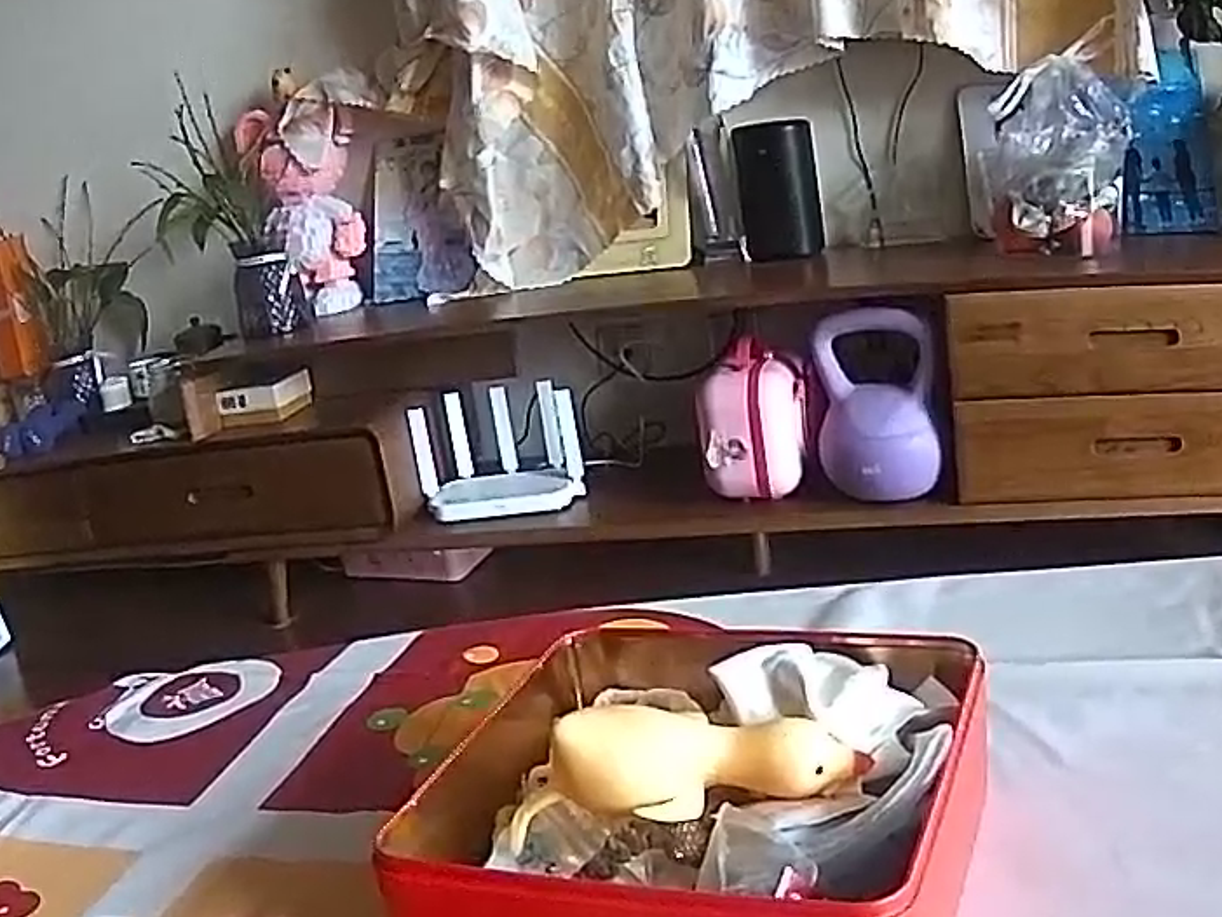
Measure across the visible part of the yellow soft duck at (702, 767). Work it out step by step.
True size ≈ 10.4 cm
Opposite edges: (549, 754), (851, 780)
Size in pixels = √((851 - 549)² + (780 - 754)²) = 303 px
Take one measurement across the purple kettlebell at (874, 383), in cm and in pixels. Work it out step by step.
True size ≈ 26.4 cm
Opposite edges: (870, 310), (883, 501)
Size in pixels = √((883 - 870)² + (501 - 310)²) = 191 px
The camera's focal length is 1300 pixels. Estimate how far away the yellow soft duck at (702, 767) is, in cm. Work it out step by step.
Depth = focal length × true size / size in pixels = 1300 × 10.4 / 303 = 44.6 cm
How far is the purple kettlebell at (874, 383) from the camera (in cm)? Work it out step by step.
Depth = focal length × true size / size in pixels = 1300 × 26.4 / 191 = 179.7 cm
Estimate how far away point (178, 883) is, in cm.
53.5
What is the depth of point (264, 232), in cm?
207.2
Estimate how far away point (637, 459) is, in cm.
208.1
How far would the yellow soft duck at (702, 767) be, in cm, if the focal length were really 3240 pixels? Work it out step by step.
Depth = focal length × true size / size in pixels = 3240 × 10.4 / 303 = 111.2 cm
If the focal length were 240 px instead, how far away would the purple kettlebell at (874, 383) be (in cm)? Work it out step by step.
Depth = focal length × true size / size in pixels = 240 × 26.4 / 191 = 33.2 cm
